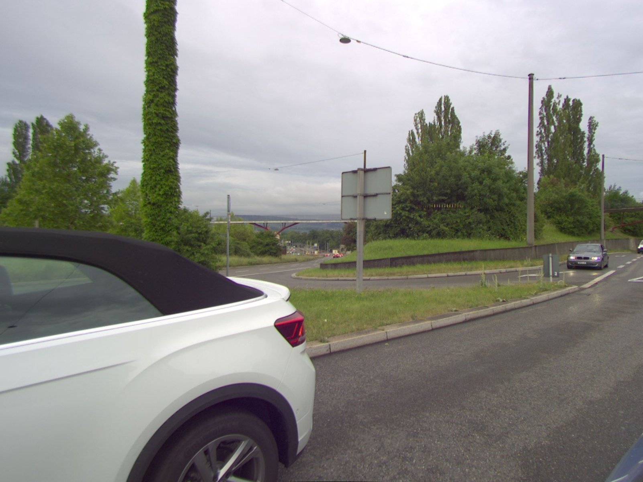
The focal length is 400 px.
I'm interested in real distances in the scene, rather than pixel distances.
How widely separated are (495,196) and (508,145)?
712 cm

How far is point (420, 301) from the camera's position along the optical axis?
866 cm

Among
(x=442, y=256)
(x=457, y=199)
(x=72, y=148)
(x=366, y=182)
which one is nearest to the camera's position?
(x=366, y=182)

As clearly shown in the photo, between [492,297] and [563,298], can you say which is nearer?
[492,297]

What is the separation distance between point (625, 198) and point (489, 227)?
194 ft

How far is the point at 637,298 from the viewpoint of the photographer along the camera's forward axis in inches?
413

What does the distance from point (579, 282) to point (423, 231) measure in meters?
17.3

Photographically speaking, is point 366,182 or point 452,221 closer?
point 366,182

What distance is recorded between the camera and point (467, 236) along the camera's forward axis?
30218 mm

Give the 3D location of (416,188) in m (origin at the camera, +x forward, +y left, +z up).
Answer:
(32.74, -7.95, 4.20)

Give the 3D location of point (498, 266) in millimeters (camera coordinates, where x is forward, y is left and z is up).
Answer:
(20929, -9459, -1300)

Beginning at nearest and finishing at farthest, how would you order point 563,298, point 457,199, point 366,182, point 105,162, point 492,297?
1. point 492,297
2. point 563,298
3. point 366,182
4. point 105,162
5. point 457,199

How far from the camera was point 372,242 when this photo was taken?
30121mm

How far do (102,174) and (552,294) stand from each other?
28745 millimetres

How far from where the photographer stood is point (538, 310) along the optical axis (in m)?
8.70

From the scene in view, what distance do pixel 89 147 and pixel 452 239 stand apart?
88.1ft

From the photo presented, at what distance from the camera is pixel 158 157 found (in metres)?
12.8

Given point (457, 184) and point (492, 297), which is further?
point (457, 184)

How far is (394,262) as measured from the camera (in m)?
23.6

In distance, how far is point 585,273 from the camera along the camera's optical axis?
60.1ft

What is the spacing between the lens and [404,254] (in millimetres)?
23789

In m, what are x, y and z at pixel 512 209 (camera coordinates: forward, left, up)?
(30.45, -14.94, 2.37)

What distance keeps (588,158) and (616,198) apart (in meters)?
9.19
